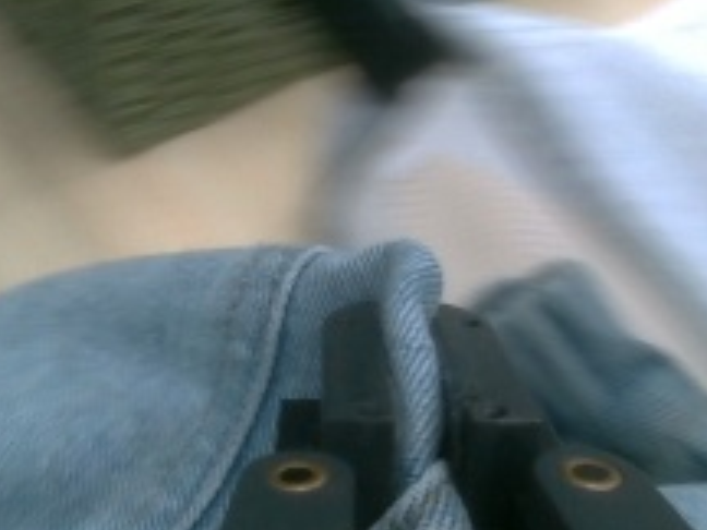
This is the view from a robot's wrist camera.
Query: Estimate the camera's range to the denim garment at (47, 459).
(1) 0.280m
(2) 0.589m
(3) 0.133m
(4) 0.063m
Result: 3
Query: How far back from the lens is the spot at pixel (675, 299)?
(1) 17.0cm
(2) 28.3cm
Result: 2
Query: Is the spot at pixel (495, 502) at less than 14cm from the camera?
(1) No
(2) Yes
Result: 2
